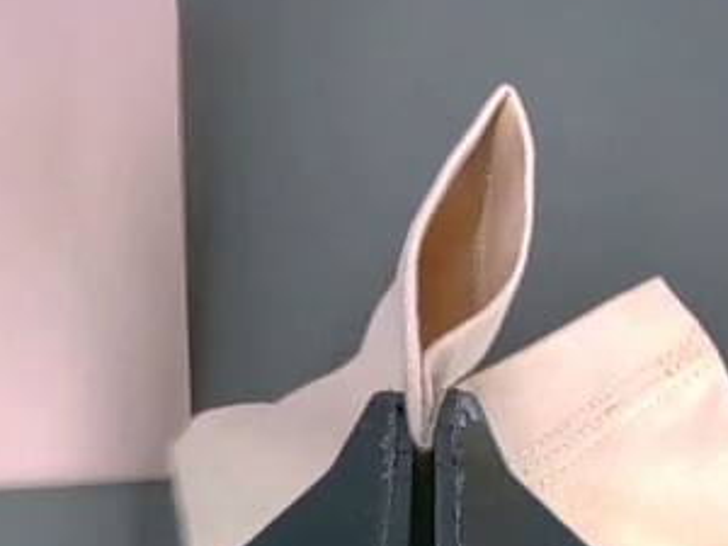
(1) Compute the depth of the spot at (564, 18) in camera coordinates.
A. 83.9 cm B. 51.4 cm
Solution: B.
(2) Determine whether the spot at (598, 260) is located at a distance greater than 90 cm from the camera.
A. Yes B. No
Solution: B.
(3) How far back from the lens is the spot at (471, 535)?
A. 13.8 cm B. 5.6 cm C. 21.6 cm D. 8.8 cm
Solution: D.
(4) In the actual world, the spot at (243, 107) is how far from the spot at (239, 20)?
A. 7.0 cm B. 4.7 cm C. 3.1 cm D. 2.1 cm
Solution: B.
